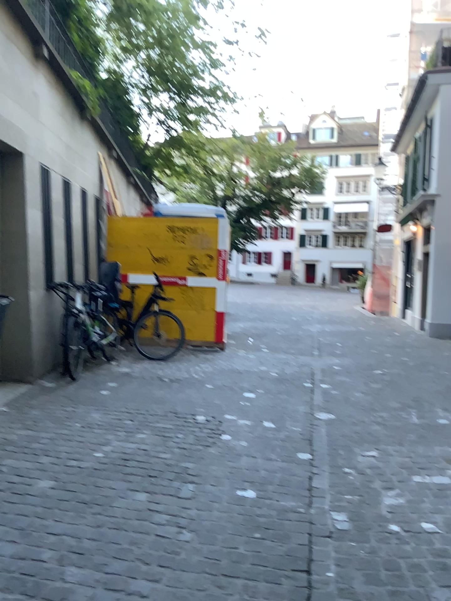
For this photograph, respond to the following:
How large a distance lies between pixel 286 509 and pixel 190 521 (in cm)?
54

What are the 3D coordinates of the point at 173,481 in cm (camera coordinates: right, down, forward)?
(-30, 111, 296)

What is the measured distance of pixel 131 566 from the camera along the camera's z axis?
2.13 meters

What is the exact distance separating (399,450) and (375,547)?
1.37 meters

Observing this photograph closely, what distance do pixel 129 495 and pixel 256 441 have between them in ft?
4.11

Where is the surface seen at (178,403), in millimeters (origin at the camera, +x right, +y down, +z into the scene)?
(-424, 1013, 4605)

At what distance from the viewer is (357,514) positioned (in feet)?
8.79

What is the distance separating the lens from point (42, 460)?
3.17 m

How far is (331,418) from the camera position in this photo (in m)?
4.37

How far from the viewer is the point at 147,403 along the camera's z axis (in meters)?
4.56

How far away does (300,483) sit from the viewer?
3.04 m

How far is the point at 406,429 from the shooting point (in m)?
4.04

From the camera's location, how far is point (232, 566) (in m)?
2.19

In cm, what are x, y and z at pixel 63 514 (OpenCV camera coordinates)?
(-81, 110, 250)

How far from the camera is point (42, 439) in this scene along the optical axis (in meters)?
3.56
